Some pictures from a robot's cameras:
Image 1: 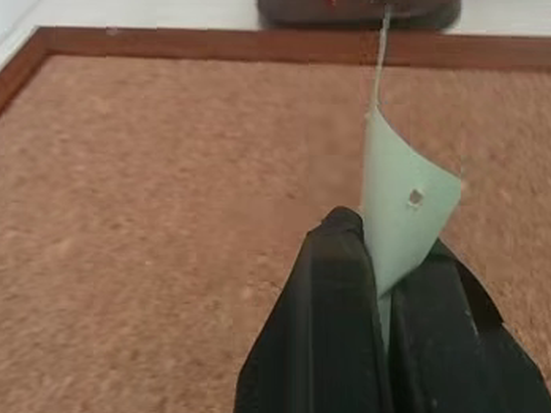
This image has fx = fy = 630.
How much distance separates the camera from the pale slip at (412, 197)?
Somewhere near 8.2 centimetres.
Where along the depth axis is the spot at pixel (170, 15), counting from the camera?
The spot at pixel (170, 15) sits about 29.8 centimetres away.
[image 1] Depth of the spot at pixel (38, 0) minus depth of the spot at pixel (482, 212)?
About 16.2 centimetres further away.
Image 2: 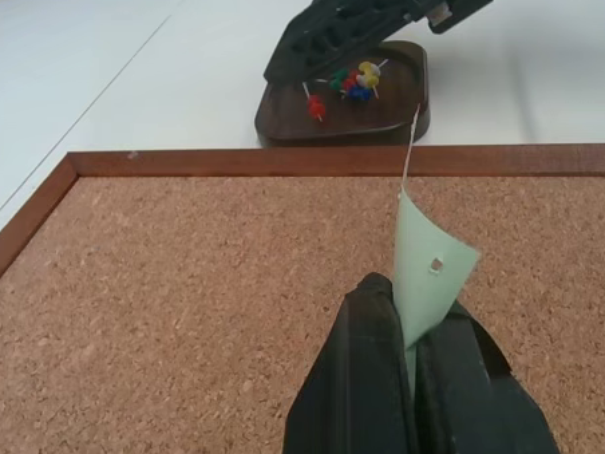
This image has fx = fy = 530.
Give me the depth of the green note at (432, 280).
About 7.9 centimetres from the camera.
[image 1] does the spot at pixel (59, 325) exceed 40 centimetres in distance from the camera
no
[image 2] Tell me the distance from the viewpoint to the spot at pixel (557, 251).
Maybe 17.4 centimetres.
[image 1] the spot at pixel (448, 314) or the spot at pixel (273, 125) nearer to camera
The spot at pixel (448, 314) is nearer.
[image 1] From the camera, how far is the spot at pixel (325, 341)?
6.3 centimetres, roughly.
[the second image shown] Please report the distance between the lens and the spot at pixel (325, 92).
Close to 28.2 centimetres.
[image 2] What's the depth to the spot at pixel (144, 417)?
It's roughly 16.7 centimetres from the lens.
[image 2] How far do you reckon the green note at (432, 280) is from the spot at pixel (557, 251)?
Looks like 11.7 centimetres.
